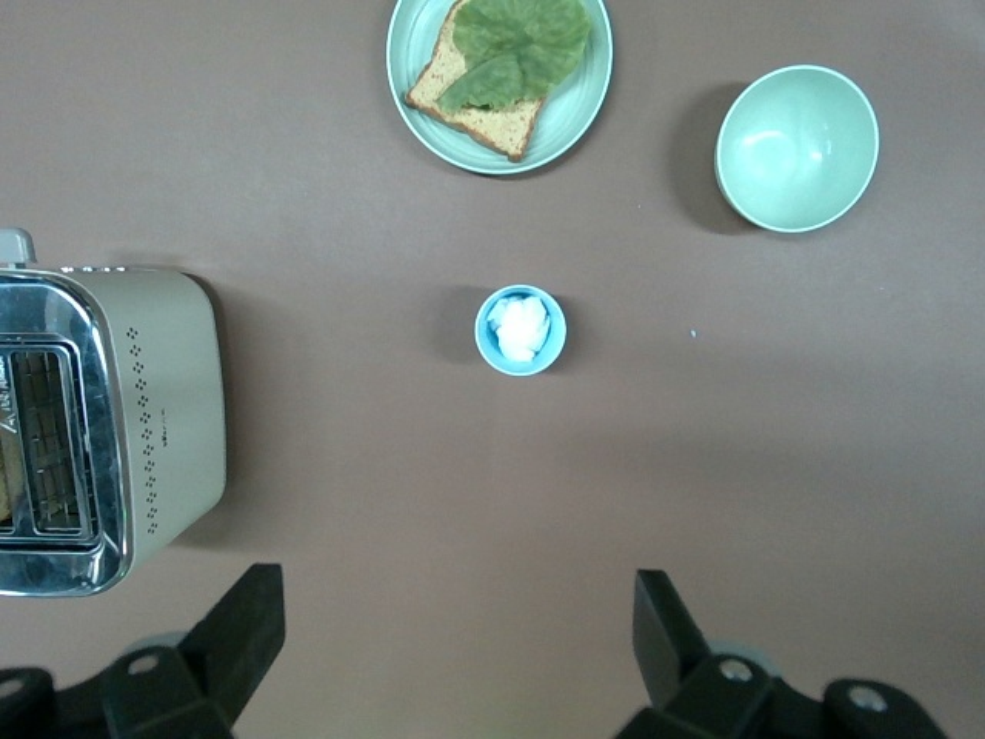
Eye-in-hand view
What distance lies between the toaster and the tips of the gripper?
0.383 m
